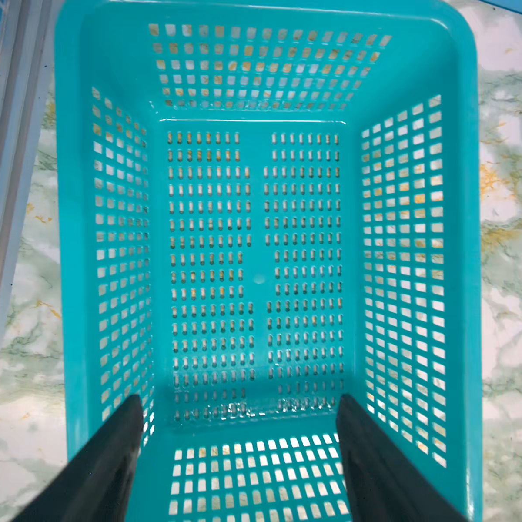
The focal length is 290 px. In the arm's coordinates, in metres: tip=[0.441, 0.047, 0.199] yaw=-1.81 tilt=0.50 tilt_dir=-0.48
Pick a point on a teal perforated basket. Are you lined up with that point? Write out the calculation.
Teal perforated basket: pixel (268, 135)
Where the gripper would land: (207, 307)
Offset right in the picture ~ 0.059 m
Offset up in the picture ~ 0.154 m
Picture right, in the arm's axes = (cos(yaw), sin(yaw)) = (cos(-1.81), sin(-1.81)) = (-0.237, -0.972)
Picture up, in the arm's axes = (-sin(yaw), cos(yaw)) = (0.972, -0.237)
Move = offset right * picture right + offset up * picture up = 0.059 * (-0.237, -0.972) + 0.154 * (0.972, -0.237) = (0.136, -0.094) m
Target = tip + move = (0.441, 0.047) + (0.136, -0.094) = (0.577, -0.047) m
Length of the move = sqrt(0.136**2 + (-0.094)**2) = 0.165 m
Lined up (within 0.02 m)? 0.165 >= 0.02, so no
